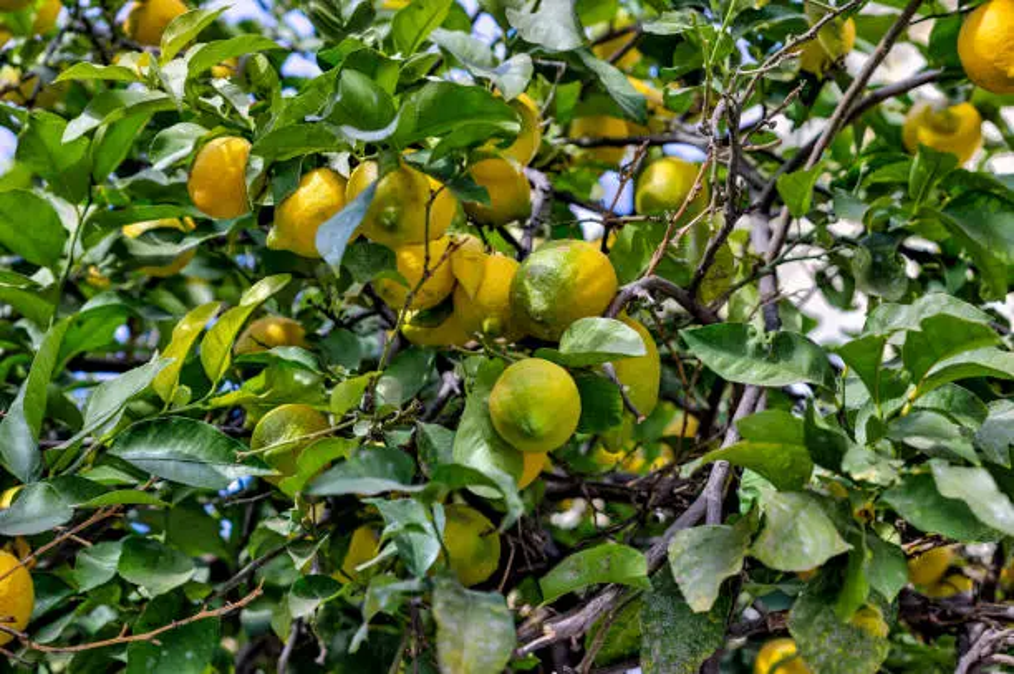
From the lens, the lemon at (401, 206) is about 112 cm away.
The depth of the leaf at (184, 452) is 118 cm.
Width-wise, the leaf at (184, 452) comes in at 4 cm.
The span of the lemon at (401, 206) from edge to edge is 5 cm.
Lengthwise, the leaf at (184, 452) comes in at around 11 cm.
